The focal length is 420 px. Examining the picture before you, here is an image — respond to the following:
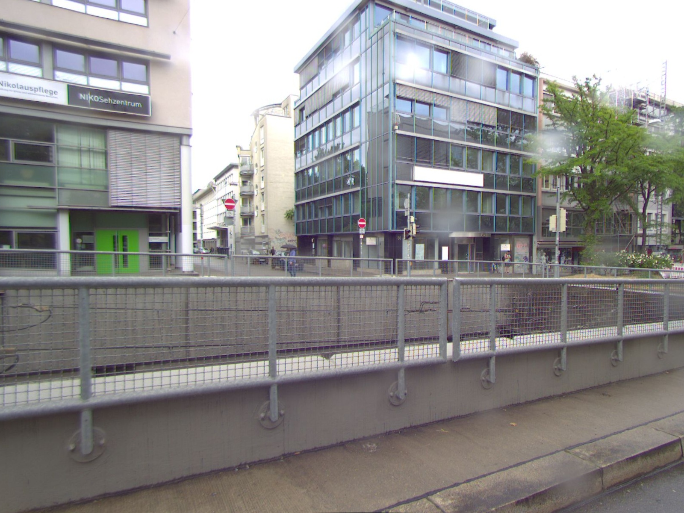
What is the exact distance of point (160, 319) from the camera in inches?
388

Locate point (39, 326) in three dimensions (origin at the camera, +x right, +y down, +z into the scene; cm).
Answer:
(-611, 137, 891)

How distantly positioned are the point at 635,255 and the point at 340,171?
23993mm

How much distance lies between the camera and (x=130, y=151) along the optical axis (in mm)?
20425

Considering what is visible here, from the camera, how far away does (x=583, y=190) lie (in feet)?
92.8

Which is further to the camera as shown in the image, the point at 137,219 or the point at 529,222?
the point at 529,222

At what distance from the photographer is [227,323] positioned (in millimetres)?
10523

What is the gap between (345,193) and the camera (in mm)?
35176

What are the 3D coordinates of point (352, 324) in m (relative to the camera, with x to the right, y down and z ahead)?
(0.31, 1.90, 12.13)

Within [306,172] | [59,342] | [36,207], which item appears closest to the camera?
[59,342]

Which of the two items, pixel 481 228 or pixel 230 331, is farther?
pixel 481 228

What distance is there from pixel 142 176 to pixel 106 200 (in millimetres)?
1903

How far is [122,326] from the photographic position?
9.55m

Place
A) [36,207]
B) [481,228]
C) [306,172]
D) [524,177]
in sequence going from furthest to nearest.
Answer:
1. [306,172]
2. [524,177]
3. [481,228]
4. [36,207]

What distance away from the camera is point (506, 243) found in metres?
32.8

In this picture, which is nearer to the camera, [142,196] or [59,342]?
[59,342]

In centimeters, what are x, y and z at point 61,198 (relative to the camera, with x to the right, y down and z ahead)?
(-1235, -246, 1943)

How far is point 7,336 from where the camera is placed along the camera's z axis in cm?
869

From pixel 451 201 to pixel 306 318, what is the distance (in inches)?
1102

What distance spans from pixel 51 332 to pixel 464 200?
111 feet

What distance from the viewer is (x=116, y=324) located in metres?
9.45

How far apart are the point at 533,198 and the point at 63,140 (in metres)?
31.8

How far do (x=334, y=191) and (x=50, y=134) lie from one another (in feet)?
62.6
